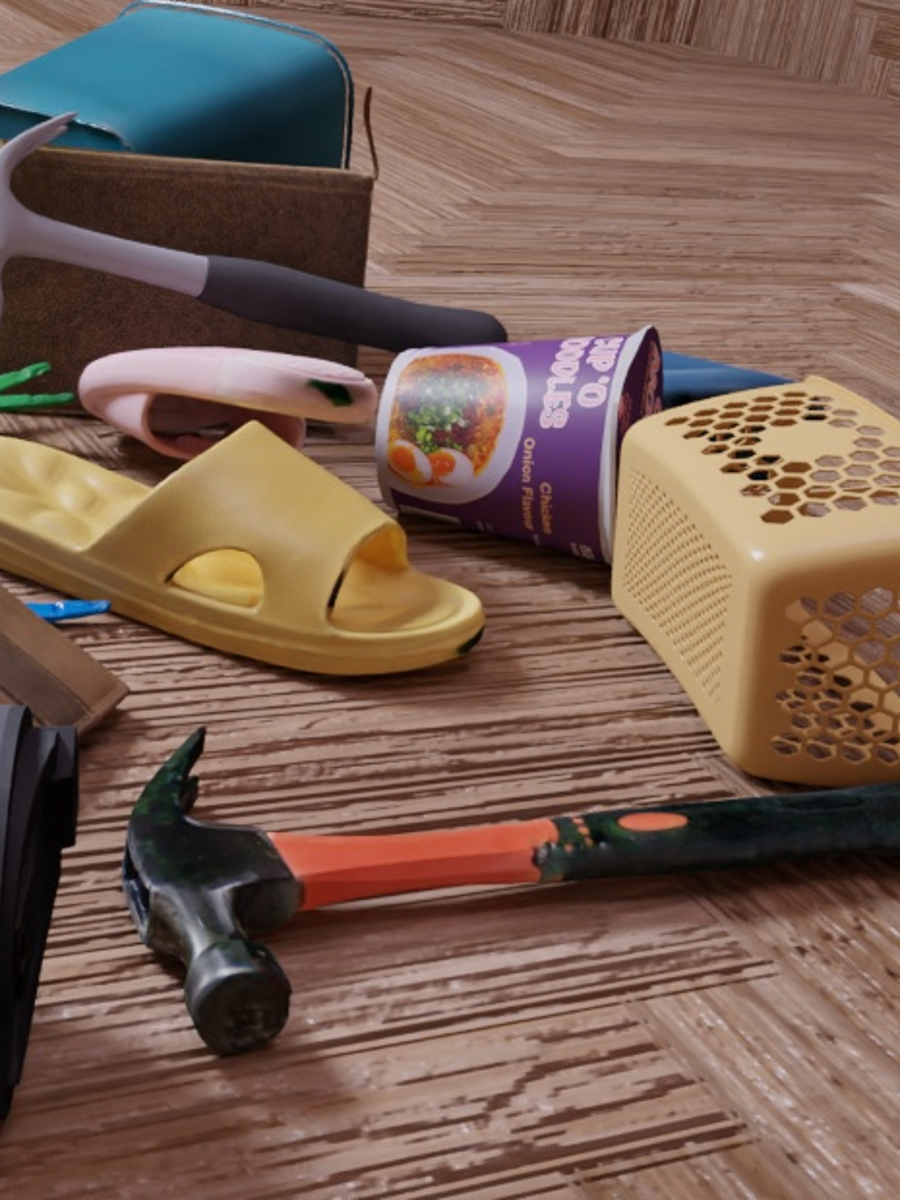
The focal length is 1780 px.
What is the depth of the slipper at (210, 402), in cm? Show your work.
Edge pixels: (82, 406), (378, 395)
Physical size across the line of sight ≈ 14.6 cm
Apparent size = √((378 − 82)² + (406 − 395)²) = 296 px
Distance = focal length × physical size ÷ apparent size = 1780 × 14.6 ÷ 296 = 87.8 cm
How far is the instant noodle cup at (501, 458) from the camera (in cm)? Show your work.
Edge pixels: (378, 408), (661, 408)
Physical size across the line of sight ≈ 14.0 cm
Apparent size = 661 − 378 = 283 px
Distance = focal length × physical size ÷ apparent size = 1780 × 14.0 ÷ 283 = 88.1 cm
